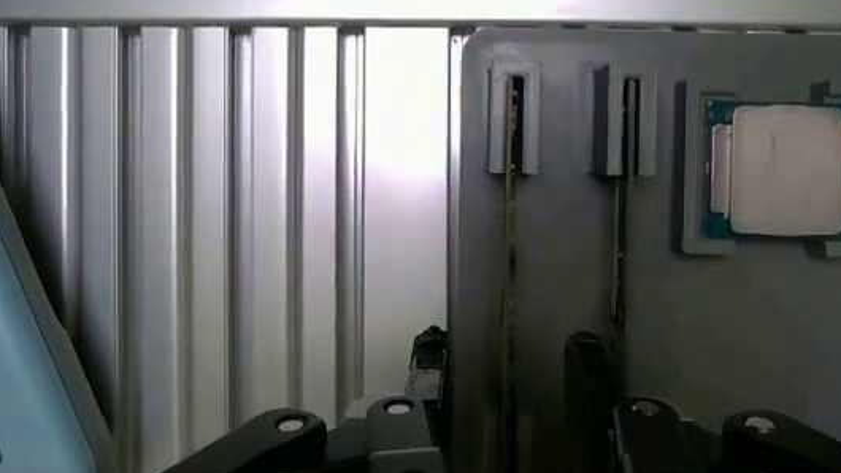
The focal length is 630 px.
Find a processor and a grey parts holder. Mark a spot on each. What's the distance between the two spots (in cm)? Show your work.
Processor: pixel (783, 169), depth ≈ 19.8 cm
Grey parts holder: pixel (773, 369), depth ≈ 21.3 cm
Gap across the image ≈ 6.9 cm
Depth gap = 21.3 - 19.8 = 1.5 cm
Straight-line distance = √(gap across the image² + depth gap²) = √(6.9² + 1.5²) = 7.1 cm
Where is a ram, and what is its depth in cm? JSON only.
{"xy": [511, 242], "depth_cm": 21.3}
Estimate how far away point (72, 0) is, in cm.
22.0
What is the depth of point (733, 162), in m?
0.20
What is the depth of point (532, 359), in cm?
21.3
